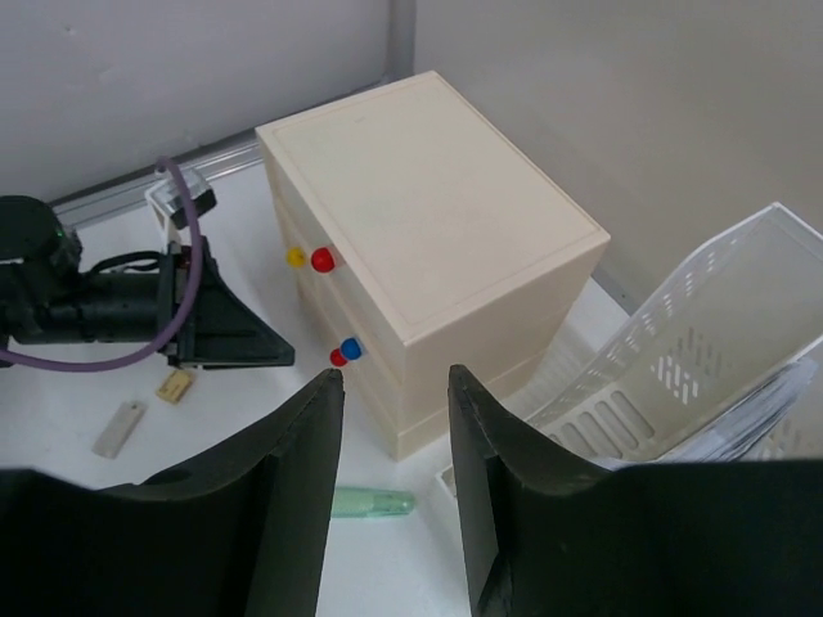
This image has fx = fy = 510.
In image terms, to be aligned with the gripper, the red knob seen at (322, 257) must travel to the right.
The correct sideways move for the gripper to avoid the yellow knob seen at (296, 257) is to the right.
